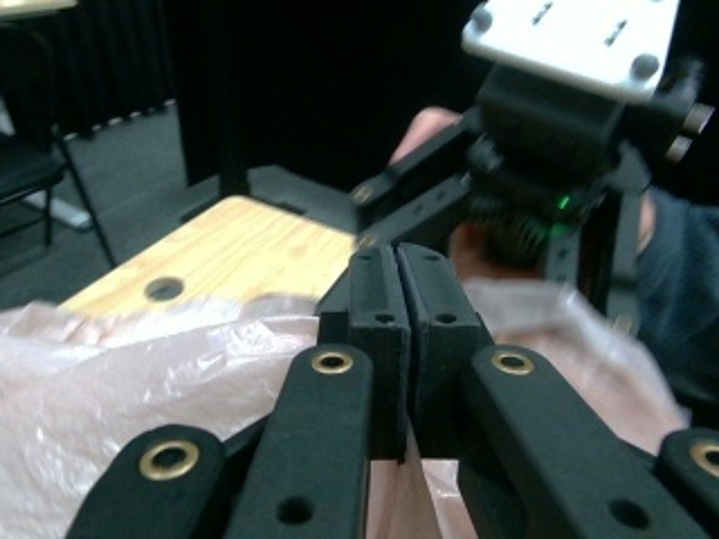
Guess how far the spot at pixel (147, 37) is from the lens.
The spot at pixel (147, 37) sits about 238cm away.
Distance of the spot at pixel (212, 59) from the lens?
Around 146cm.
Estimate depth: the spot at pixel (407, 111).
About 135cm from the camera.
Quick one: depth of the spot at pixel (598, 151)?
The camera is 14cm from the spot at pixel (598, 151).
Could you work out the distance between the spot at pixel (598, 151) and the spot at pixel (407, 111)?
Just about 128cm.
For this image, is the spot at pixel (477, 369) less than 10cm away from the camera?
yes
